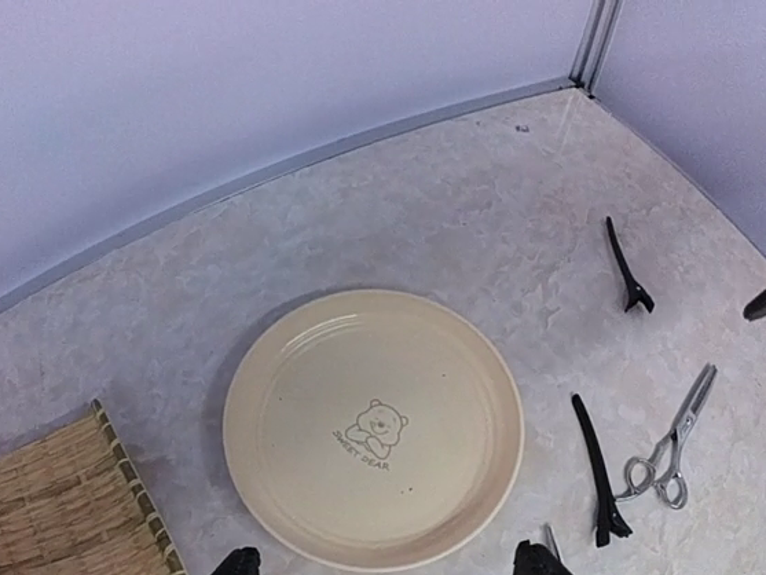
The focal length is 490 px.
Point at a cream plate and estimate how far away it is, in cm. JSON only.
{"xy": [373, 427], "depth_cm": 33.1}
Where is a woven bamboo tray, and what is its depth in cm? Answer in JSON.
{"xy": [80, 574], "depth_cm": 26.0}
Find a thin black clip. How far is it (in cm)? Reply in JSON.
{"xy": [636, 292], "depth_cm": 39.3}
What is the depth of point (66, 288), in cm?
39.0
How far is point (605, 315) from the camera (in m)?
0.392
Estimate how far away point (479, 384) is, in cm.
34.6
